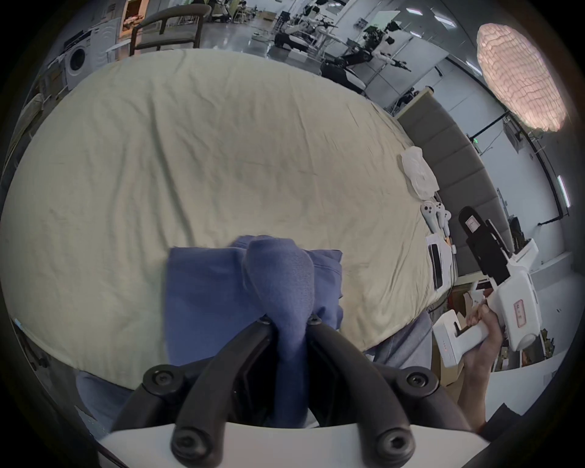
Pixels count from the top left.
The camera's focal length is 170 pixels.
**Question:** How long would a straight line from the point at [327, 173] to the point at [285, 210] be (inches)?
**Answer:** 6.0in

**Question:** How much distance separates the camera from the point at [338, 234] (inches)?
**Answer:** 12.7in

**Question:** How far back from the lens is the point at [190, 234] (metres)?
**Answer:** 0.212m

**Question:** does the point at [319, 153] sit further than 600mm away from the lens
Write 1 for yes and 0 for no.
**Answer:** 0

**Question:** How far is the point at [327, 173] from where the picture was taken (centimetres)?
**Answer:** 36.8cm

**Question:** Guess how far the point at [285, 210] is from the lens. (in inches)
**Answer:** 11.4in

